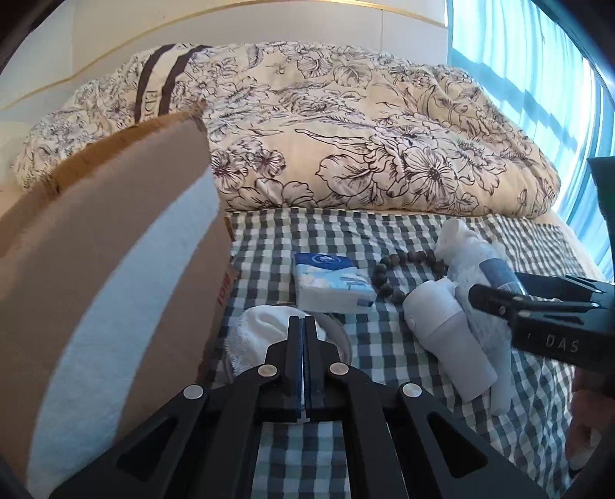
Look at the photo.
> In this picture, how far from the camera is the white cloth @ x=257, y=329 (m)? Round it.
0.13
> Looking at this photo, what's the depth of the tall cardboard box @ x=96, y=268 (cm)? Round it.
5
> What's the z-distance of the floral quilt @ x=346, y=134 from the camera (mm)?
273
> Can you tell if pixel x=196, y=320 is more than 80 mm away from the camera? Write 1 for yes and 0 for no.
1
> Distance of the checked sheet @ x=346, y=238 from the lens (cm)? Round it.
25
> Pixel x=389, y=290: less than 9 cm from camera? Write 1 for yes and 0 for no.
0
